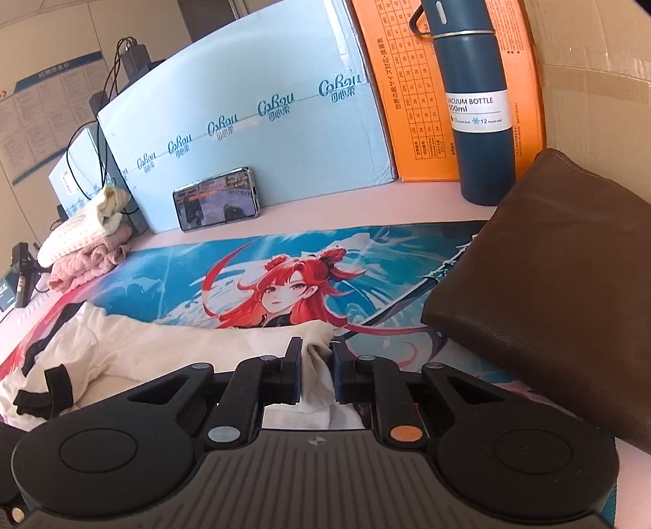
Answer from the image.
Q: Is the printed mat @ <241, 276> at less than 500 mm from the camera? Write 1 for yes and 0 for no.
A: 1
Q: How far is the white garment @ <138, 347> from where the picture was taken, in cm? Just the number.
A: 23.0
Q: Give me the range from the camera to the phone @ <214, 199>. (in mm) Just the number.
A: 445
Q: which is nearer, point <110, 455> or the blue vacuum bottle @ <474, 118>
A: point <110, 455>
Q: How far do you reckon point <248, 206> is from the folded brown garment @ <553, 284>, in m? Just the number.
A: 0.390
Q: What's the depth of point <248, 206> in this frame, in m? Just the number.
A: 0.432
